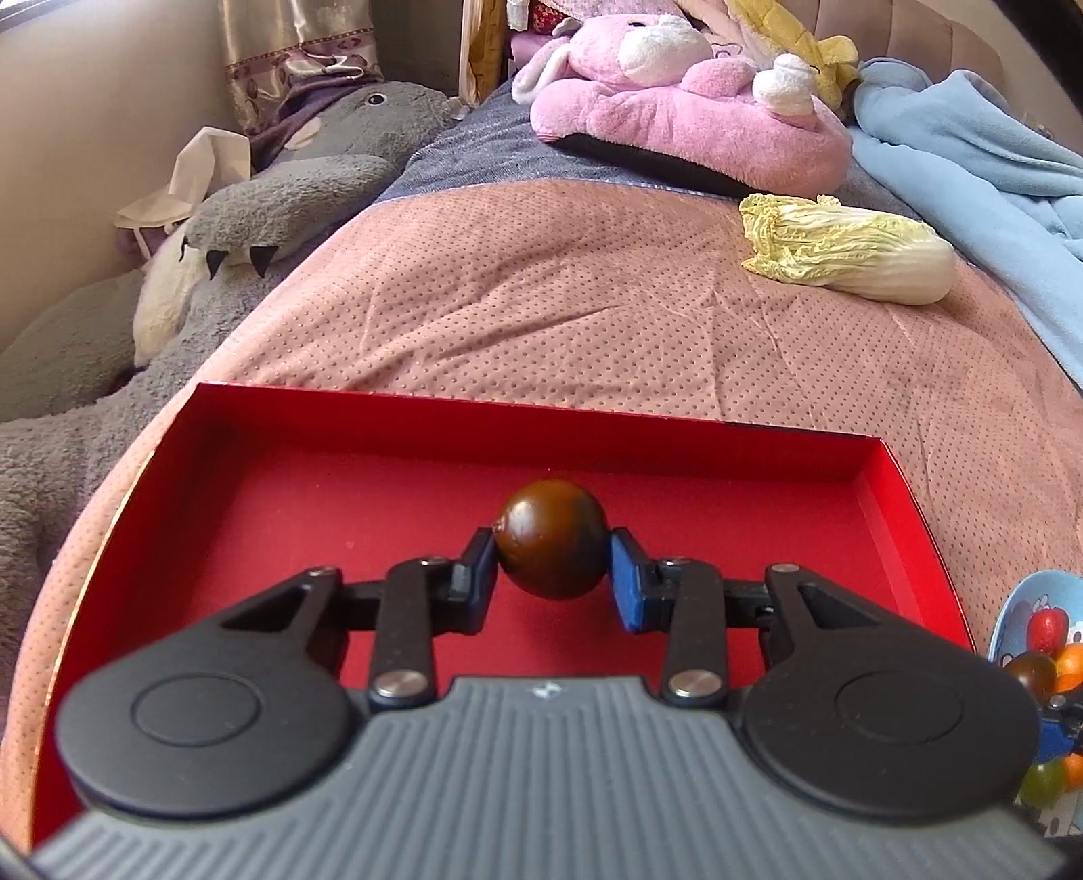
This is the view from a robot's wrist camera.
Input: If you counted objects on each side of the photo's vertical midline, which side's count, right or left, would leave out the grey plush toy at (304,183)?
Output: right
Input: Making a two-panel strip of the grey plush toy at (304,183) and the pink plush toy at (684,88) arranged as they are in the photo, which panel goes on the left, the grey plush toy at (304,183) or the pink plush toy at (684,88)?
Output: the grey plush toy
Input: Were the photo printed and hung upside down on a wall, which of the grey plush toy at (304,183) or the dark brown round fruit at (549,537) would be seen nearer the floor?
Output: the grey plush toy
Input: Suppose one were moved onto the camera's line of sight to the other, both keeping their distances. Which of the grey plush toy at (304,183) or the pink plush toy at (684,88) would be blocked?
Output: the grey plush toy
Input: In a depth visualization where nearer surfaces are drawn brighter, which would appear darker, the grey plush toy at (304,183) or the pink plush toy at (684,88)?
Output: the grey plush toy
